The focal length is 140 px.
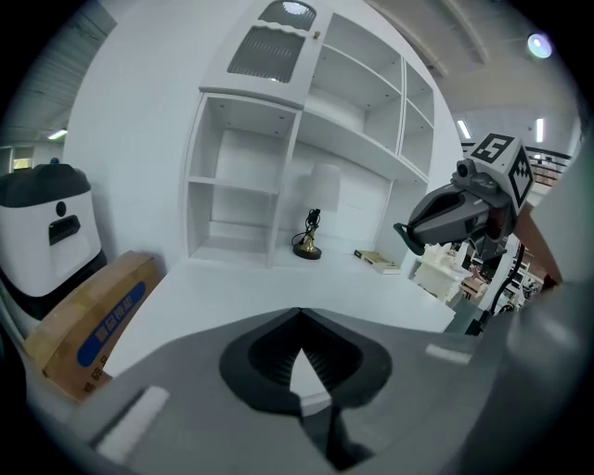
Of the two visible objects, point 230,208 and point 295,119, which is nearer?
point 295,119

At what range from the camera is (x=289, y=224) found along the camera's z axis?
0.676 metres

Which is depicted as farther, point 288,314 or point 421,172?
point 421,172

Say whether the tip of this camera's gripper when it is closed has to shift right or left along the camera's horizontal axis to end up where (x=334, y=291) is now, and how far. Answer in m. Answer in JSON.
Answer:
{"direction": "right", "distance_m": 0.106}

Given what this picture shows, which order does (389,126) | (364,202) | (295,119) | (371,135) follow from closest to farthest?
(295,119)
(389,126)
(371,135)
(364,202)

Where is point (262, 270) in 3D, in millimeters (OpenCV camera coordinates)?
(-116, 100, 440)

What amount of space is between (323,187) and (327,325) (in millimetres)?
479

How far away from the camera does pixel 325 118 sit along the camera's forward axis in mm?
332

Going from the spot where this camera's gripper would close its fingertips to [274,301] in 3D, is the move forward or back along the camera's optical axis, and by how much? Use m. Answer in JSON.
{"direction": "forward", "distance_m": 0.211}

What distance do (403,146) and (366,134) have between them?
29.3cm

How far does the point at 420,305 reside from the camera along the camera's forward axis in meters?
0.399

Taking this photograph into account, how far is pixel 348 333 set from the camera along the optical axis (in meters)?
0.065

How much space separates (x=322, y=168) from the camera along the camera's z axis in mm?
475

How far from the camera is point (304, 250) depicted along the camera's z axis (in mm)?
596

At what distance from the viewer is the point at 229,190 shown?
553mm

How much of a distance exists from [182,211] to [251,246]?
297 millimetres

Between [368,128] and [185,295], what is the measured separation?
3.208 feet

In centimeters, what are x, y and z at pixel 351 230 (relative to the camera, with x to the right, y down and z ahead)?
(31.1, -5.4, 79.0)

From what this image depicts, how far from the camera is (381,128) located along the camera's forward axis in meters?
0.480

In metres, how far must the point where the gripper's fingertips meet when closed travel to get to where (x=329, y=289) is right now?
0.340

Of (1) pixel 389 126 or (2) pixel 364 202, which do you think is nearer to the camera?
(1) pixel 389 126

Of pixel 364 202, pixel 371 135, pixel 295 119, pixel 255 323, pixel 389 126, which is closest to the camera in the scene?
pixel 255 323

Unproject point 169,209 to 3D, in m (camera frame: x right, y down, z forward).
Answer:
(-0.574, -0.137, 0.488)

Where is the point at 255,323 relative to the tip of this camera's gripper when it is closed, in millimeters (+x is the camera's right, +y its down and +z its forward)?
(-35, -1, -31)

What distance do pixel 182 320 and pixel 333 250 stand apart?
2.355 ft

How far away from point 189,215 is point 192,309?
0.265m

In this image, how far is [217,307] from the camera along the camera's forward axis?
258mm
